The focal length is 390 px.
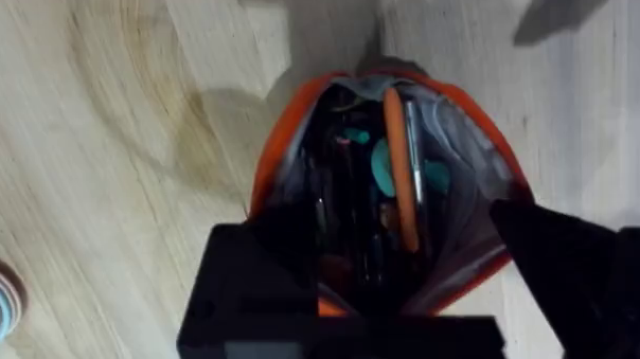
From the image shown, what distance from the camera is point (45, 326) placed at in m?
0.315

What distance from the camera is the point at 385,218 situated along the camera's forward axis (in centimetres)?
25.5

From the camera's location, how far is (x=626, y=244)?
5.05 inches

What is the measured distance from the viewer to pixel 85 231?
28.6 cm

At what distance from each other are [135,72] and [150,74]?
0.010m

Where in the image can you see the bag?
(269,168)

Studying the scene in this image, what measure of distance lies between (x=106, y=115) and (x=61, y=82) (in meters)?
0.033

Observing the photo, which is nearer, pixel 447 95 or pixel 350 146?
pixel 447 95

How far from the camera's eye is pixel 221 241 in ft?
0.436

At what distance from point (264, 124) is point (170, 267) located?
13.8 cm

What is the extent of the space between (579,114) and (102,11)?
0.323m

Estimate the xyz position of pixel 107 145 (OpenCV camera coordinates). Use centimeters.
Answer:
(-14.6, -2.3, 26.4)

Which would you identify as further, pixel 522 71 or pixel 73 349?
pixel 73 349

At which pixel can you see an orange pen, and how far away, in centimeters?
(401, 172), 23.0 centimeters

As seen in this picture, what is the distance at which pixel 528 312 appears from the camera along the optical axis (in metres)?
0.334

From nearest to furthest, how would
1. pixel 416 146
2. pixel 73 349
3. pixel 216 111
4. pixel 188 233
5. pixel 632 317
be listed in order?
pixel 632 317 < pixel 416 146 < pixel 216 111 < pixel 188 233 < pixel 73 349

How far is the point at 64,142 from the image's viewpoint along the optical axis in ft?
0.859

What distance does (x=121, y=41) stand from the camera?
0.791 feet

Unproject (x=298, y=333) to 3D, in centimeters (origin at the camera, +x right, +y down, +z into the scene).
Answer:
(-0.5, 3.8, 9.5)

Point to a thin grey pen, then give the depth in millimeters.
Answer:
[414, 140], 230 millimeters
